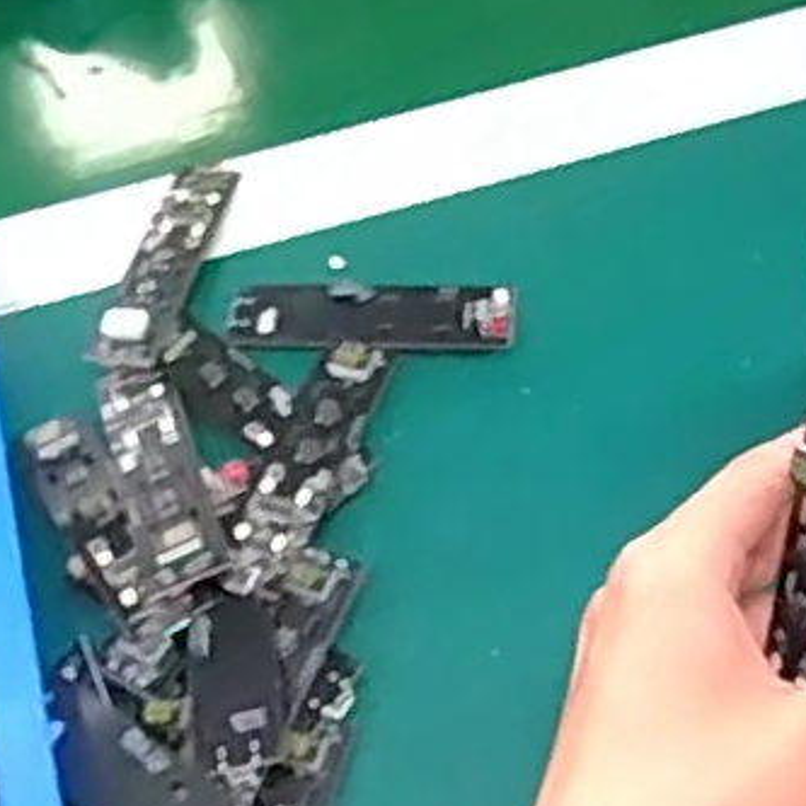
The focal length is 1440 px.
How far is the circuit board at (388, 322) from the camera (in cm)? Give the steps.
Edges: (230, 314), (516, 322)
Physical size ≈ 9.1 cm
Apparent size = sqrt((516 - 230)^2 + (322 - 314)^2) = 286 px
Distance = focal length * physical size / apparent size = 1440 * 9.1 / 286 = 45.8 cm
